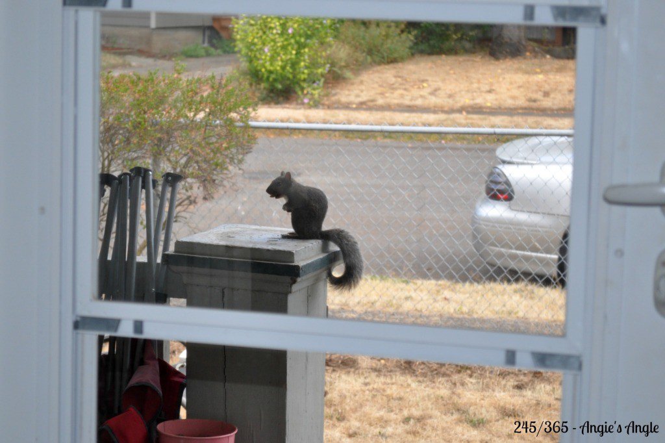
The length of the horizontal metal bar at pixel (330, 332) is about 0.70 m.
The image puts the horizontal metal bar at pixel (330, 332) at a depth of 1.36 m.
